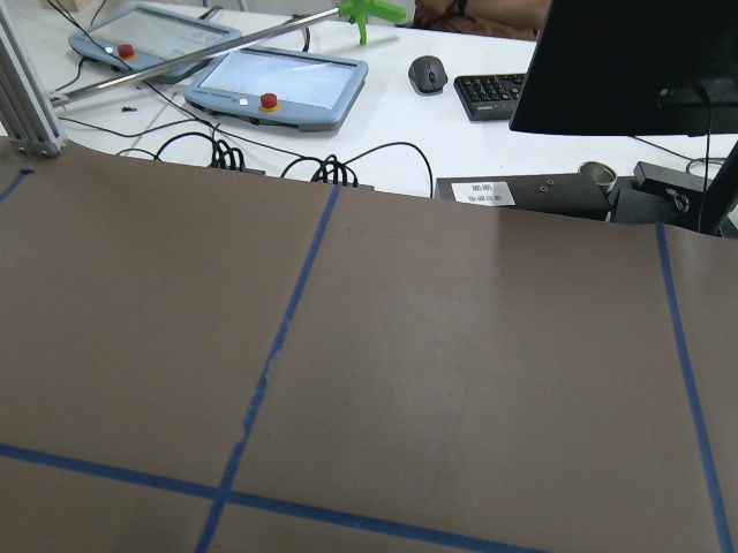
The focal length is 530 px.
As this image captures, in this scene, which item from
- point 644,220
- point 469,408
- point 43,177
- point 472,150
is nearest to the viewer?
point 469,408

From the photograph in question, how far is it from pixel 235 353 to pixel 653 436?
0.393 m

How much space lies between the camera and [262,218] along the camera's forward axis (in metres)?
0.644

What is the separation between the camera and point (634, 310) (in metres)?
0.568

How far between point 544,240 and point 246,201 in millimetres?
366

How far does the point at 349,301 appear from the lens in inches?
22.28

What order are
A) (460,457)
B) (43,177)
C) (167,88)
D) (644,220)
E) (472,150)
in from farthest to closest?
(167,88) → (472,150) → (644,220) → (43,177) → (460,457)

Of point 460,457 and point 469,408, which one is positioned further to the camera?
point 469,408

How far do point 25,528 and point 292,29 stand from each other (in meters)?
0.970

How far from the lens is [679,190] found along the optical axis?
0.784m

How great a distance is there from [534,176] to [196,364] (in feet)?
1.723

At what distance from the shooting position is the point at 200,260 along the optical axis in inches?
23.51

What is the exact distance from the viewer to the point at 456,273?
595 mm

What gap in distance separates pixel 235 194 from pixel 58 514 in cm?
39.1

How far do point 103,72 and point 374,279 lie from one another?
0.814 meters

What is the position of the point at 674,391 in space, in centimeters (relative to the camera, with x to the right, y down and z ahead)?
(28.9, 11.1, 50.7)

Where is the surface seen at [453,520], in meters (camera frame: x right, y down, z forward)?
(0.067, 0.197, 0.426)

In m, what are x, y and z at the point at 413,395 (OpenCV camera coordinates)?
(0.040, 0.113, 0.497)

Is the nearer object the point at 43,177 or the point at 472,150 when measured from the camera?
the point at 43,177

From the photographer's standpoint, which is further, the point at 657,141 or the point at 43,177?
the point at 657,141

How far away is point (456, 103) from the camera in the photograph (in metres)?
1.010

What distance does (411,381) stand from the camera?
0.505 meters

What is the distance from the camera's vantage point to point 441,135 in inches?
37.05
